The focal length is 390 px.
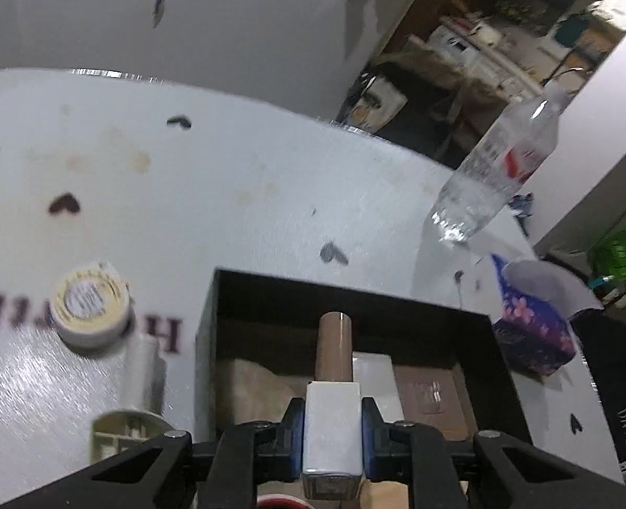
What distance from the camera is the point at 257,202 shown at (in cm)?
34.4

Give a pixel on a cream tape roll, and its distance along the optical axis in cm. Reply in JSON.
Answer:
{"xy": [88, 309], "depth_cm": 19.7}

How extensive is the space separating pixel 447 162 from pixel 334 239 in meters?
0.871

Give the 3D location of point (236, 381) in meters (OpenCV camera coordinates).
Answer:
(-0.041, 0.065, 0.194)

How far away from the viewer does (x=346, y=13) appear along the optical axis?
864 millimetres

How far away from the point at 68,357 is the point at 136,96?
1.051ft

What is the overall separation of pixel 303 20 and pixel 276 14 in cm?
6.9

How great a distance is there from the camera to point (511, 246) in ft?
1.655

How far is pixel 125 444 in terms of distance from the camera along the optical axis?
0.522ft

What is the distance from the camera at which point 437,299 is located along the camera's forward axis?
353 mm

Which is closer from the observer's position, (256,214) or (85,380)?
(85,380)

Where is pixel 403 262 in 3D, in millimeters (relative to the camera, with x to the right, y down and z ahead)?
(87, 7, 370)

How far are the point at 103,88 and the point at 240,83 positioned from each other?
2.136 feet

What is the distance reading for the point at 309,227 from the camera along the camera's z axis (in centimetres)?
34.7

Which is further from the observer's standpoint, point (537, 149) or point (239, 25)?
point (239, 25)

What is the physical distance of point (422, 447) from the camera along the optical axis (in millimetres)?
81

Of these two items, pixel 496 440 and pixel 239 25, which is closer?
pixel 496 440

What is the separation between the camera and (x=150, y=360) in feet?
0.634

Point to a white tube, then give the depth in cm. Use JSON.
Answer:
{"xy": [143, 369], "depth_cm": 18.8}
